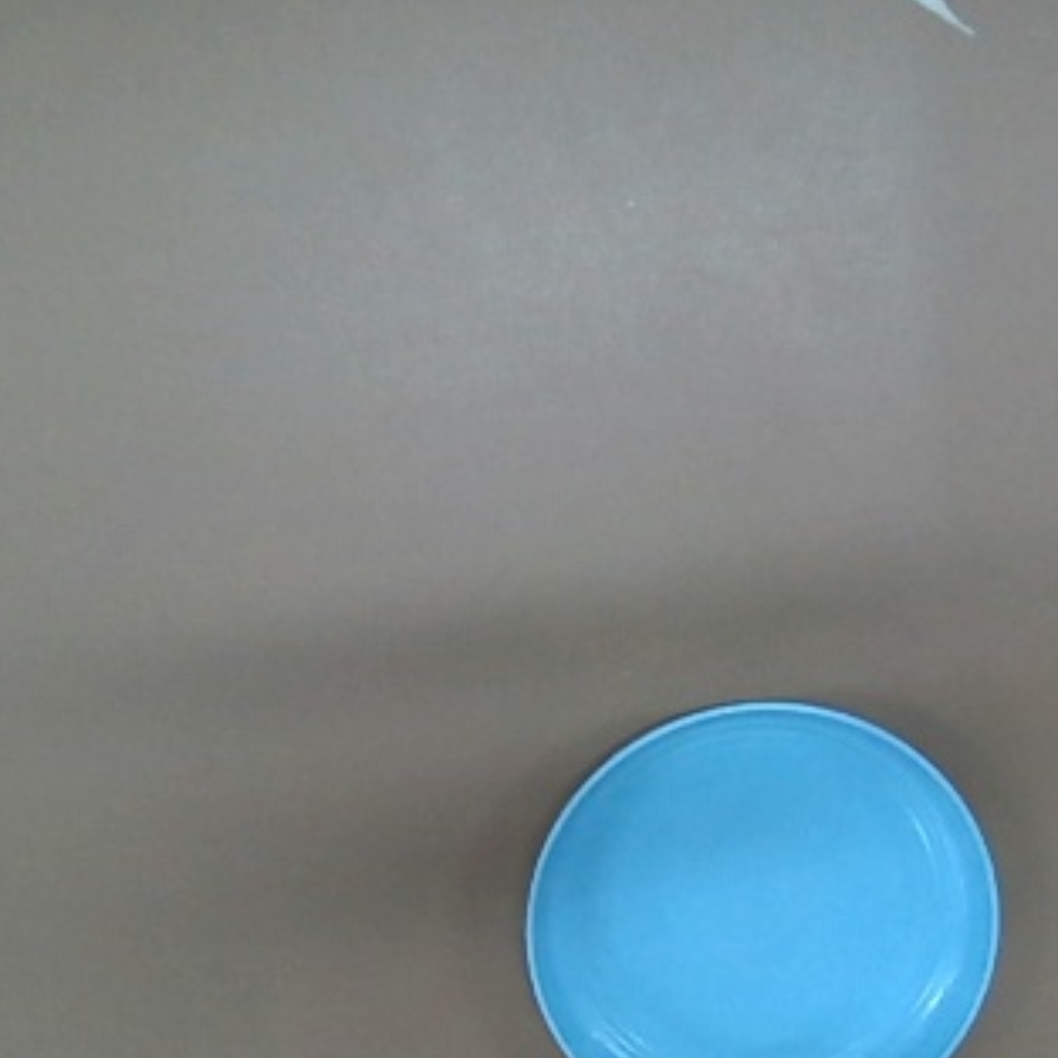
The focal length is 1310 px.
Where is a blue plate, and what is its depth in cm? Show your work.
Position in the image: (758, 938)
Edge pixels: (529, 924), (998, 924)
Apparent size = 998 - 529 = 469 px
Real size: about 19.6 cm
Distance = focal length * real size / apparent size = 1310 * 19.6 / 469 = 54.7 cm
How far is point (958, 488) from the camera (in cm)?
54.1
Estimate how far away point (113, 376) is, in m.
0.521
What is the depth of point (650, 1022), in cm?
56.8
